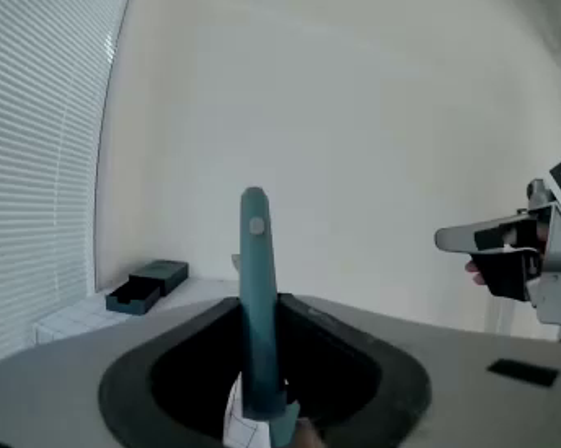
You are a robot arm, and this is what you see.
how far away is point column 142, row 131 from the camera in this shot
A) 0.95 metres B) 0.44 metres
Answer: A) 0.95 metres
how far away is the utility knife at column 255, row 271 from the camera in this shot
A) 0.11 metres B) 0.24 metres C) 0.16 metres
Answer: A) 0.11 metres
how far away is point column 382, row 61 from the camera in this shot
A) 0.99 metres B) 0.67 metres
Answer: A) 0.99 metres
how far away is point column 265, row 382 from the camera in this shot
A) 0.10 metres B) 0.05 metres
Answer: A) 0.10 metres
